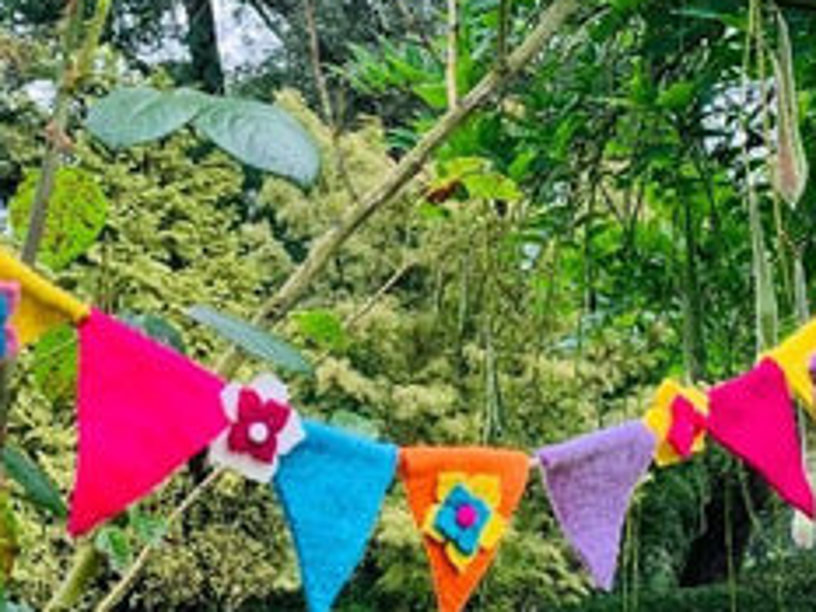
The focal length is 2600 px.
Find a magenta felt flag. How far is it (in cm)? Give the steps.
Pixel: (134, 417)
Edge pixels: (106, 519), (155, 340)
Apparent size = sqrt((155 - 106)**2 + (519 - 340)**2) = 186 px
Actual size ~ 16.3 cm
Depth = focal length * actual size / apparent size = 2600 * 16.3 / 186 = 227.8 cm
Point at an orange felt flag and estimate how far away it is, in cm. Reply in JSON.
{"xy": [460, 512], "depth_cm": 266.5}
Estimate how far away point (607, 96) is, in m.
3.928
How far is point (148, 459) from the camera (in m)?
2.274
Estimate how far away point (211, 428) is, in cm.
233.4
